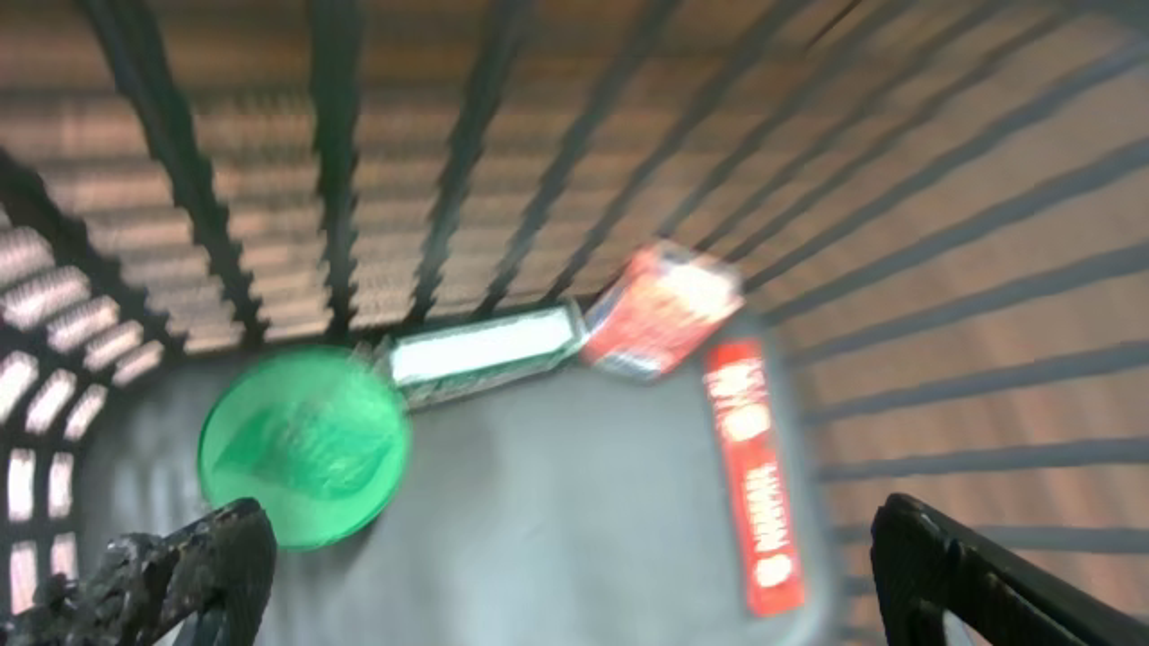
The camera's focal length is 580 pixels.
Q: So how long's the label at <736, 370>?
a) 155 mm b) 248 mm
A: a)
